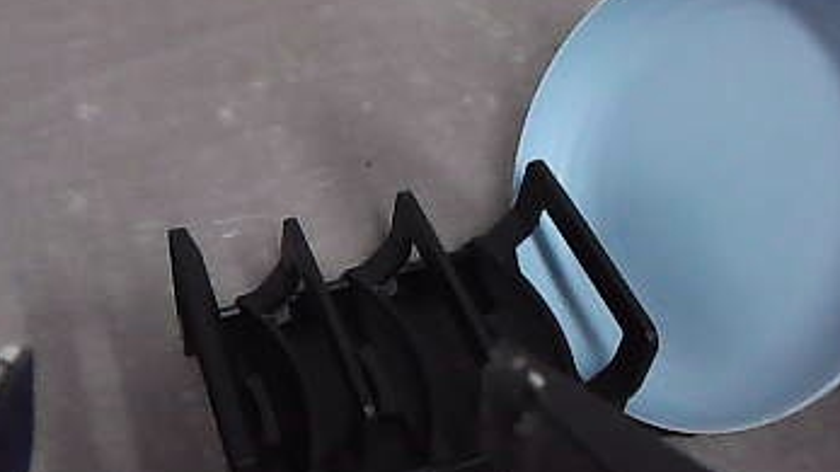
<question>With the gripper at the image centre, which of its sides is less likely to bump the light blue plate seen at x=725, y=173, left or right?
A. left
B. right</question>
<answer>A</answer>
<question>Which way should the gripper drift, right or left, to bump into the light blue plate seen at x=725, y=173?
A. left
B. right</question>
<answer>B</answer>
